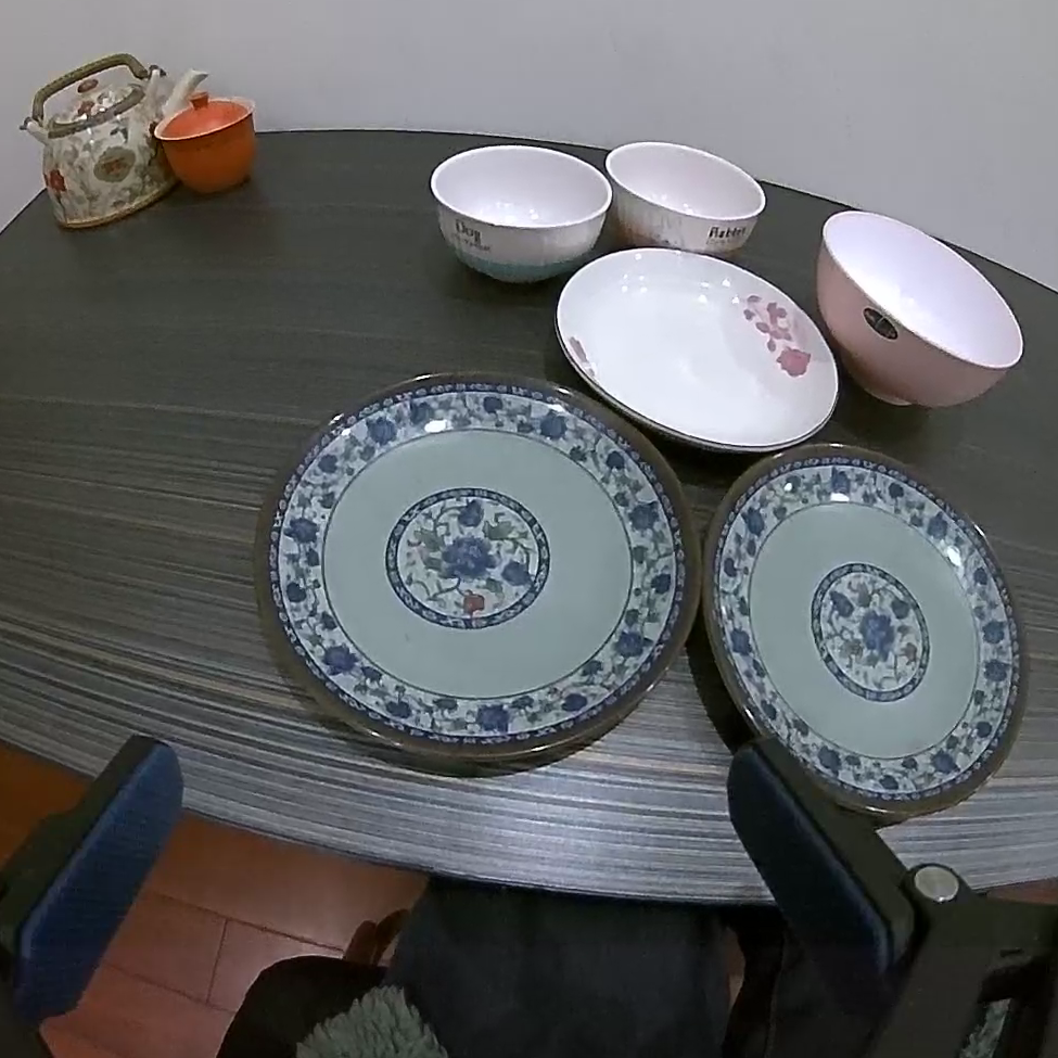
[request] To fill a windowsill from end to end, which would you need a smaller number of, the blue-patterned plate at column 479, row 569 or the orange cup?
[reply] the blue-patterned plate
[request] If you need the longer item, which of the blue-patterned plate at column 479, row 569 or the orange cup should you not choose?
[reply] the orange cup
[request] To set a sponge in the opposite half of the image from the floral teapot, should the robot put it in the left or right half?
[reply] right
